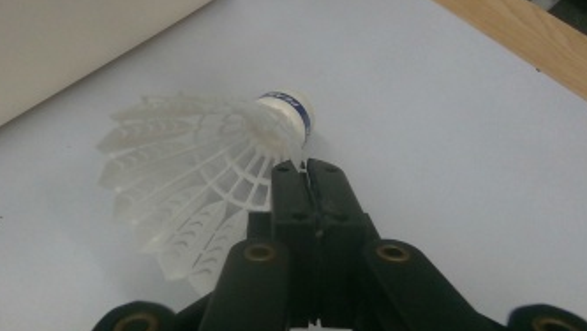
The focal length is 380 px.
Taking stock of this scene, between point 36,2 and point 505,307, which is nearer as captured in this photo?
point 36,2

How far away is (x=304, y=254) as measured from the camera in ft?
0.264

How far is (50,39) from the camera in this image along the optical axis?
13.6 centimetres

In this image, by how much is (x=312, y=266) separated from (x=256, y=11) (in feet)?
0.582

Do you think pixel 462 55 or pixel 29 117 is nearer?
pixel 29 117

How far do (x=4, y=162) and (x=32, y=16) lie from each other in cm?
6.3

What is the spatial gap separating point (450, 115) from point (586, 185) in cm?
7.4

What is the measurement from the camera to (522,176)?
19.7 centimetres

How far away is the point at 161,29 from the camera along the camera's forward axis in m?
0.185

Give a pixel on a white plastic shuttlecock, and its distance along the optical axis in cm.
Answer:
[196, 180], 13.6 cm

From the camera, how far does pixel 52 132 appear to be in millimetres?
158

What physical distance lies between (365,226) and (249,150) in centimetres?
7.7

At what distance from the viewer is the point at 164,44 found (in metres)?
0.193

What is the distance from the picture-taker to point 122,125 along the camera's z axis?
0.149 meters

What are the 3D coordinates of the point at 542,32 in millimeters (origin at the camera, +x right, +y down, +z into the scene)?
(180, -97, 293)

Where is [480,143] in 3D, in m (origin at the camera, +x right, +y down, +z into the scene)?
(0.095, -0.011, 0.202)

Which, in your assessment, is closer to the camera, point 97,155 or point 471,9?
point 97,155

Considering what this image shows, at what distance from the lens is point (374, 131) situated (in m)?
0.193
